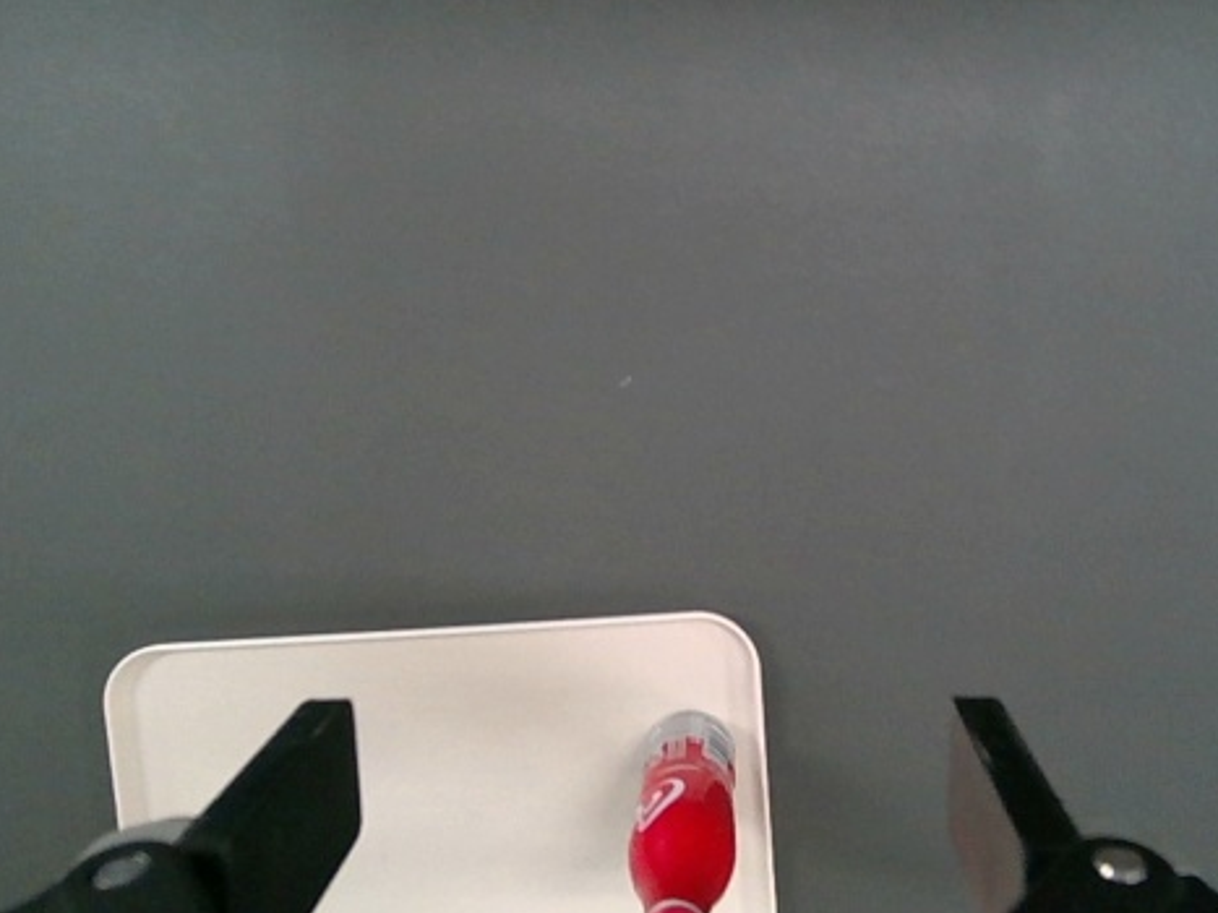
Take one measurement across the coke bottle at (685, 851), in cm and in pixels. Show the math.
True size ≈ 4.9 cm
Edges: (629, 851), (734, 851)
Size in the image = 734 - 629 = 105 px
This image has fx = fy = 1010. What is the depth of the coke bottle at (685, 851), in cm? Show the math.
Depth = focal length · true size / size in the image = 1010 · 4.9 / 105 = 47.1 cm
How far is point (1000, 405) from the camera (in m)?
0.57
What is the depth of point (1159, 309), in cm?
56.5
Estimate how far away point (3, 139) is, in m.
0.56
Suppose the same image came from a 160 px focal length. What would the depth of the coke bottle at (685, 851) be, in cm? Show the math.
Depth = focal length · true size / size in the image = 160 · 4.9 / 105 = 7.5 cm
